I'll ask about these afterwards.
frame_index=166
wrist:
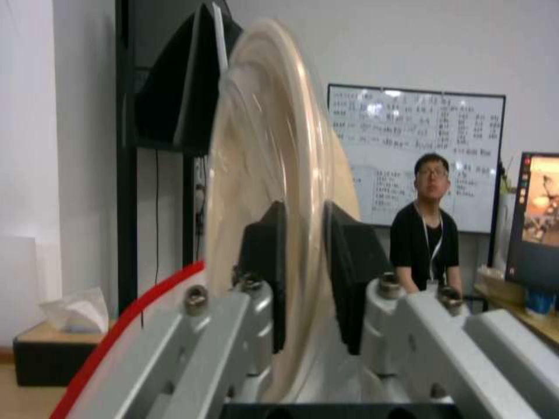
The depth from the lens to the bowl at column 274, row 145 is 0.17 metres.
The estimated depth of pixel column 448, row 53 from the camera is 2.09 metres.
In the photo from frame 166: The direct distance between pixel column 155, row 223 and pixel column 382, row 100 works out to 1.77 metres.
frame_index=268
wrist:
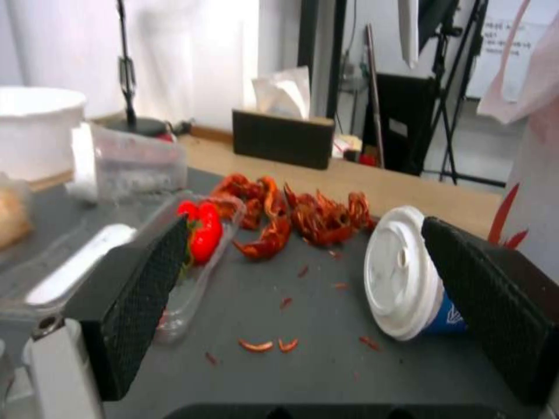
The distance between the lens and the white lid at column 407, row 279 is 0.23 metres.
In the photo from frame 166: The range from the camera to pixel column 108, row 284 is 0.89 metres.
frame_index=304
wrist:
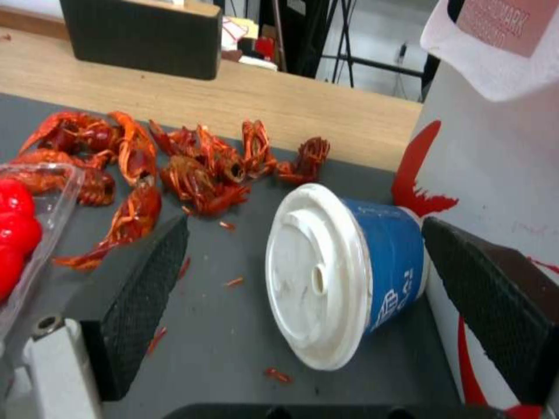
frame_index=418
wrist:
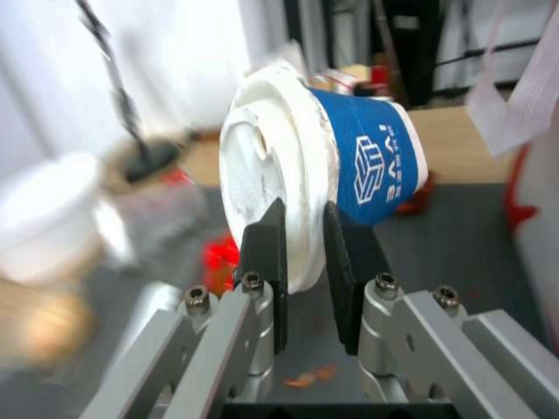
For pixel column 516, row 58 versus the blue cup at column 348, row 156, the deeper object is pixel column 516, row 58.
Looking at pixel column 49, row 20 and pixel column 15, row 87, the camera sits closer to pixel column 49, row 20.
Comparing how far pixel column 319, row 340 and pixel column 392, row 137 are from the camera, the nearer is pixel column 392, row 137.
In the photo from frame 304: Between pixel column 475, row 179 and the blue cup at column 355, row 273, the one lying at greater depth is pixel column 475, row 179.
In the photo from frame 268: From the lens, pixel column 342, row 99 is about 1.71 metres away.
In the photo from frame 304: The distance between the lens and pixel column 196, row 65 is 0.48 metres.
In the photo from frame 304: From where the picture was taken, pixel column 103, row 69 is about 0.45 metres away.
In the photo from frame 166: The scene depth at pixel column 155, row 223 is 1.08 metres.
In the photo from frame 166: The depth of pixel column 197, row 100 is 1.06 metres.
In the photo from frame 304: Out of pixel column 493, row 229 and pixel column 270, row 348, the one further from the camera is pixel column 270, row 348.
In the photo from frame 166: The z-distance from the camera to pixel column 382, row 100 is 2.14 metres.
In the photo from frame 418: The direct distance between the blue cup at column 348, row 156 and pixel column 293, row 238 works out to 0.05 metres.
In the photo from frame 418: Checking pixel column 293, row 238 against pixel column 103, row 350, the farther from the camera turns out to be pixel column 103, row 350.
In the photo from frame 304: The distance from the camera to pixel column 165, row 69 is 0.48 metres.
